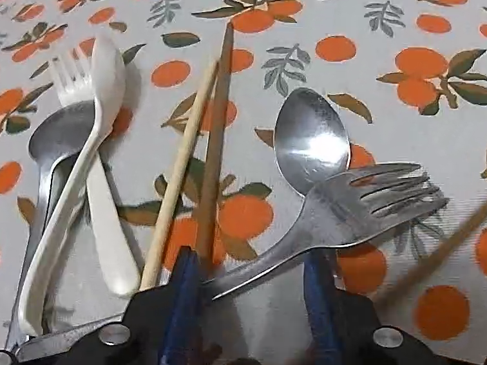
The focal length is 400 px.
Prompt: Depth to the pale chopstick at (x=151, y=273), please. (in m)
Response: 0.137 m, roughly.

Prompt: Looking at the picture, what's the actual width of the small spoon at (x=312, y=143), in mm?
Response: Around 29 mm across.

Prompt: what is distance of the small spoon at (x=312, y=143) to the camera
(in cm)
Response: Depth: 14.9 cm.

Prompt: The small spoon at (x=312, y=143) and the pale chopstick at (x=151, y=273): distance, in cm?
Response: ~7.7 cm

